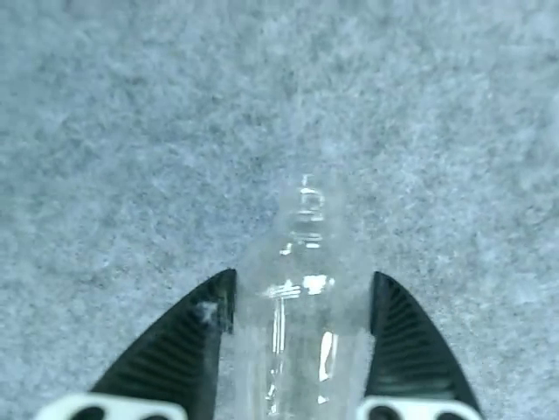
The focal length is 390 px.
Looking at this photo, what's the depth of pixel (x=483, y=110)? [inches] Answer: approx. 4.6 in
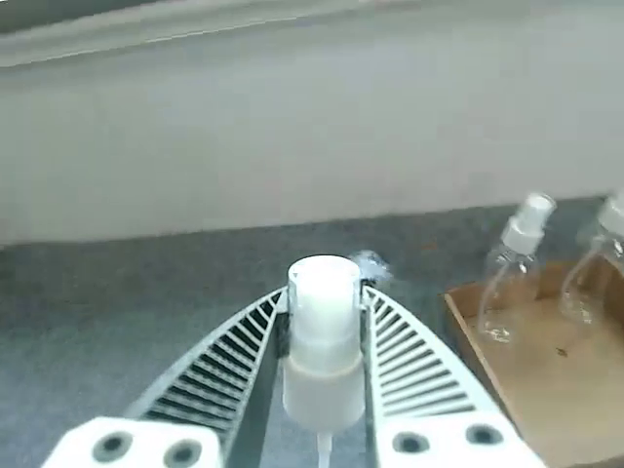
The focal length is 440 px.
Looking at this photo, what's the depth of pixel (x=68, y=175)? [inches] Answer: approx. 19.0 in
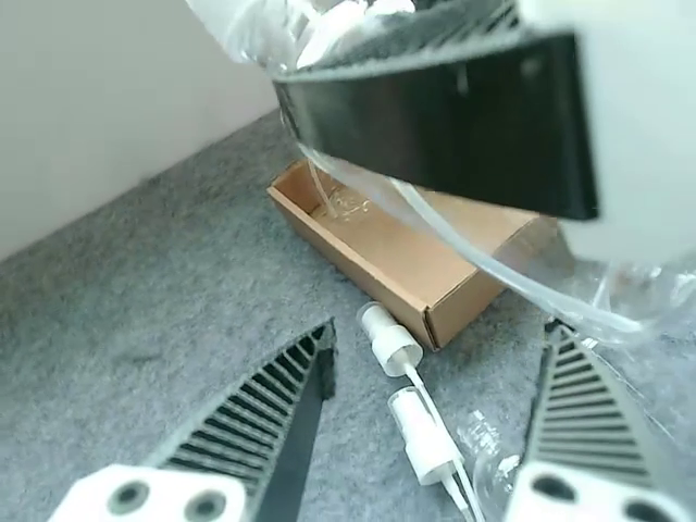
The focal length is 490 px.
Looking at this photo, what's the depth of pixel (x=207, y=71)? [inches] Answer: approx. 16.4 in
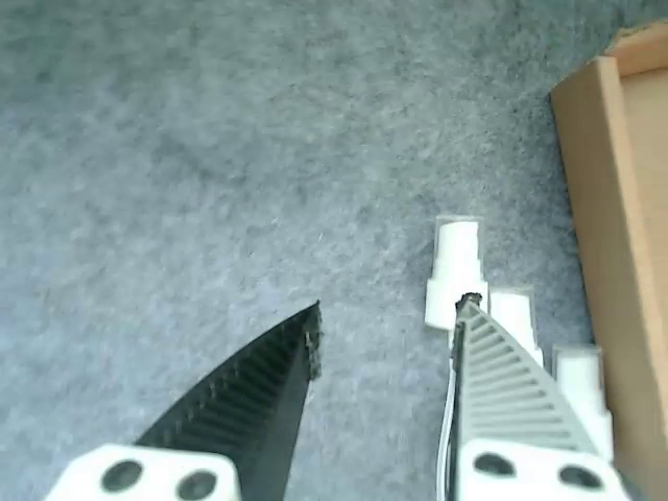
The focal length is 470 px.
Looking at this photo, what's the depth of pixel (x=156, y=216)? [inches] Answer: approx. 7.5 in
